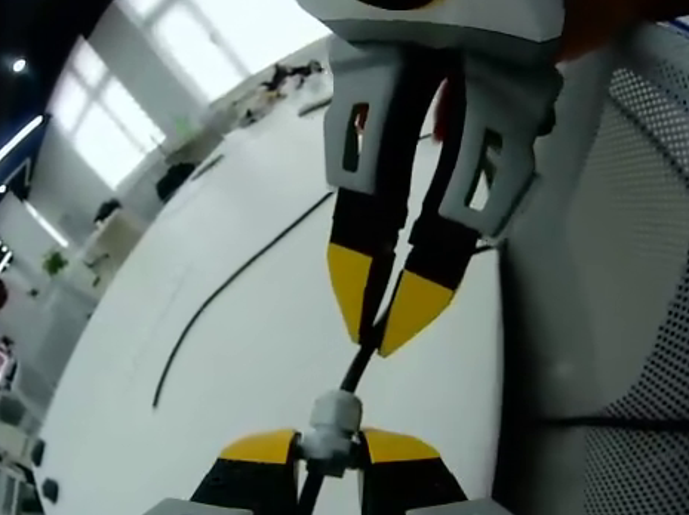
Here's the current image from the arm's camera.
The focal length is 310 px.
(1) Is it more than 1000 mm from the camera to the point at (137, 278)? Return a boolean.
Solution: false
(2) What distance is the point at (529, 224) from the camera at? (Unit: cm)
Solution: 28.5 cm
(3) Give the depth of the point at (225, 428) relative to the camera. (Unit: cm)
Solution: 28.7 cm
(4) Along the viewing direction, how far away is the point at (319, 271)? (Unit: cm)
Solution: 39.4 cm
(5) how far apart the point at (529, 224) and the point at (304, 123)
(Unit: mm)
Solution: 808 mm
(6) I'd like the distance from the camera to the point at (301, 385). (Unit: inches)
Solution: 11.3 in
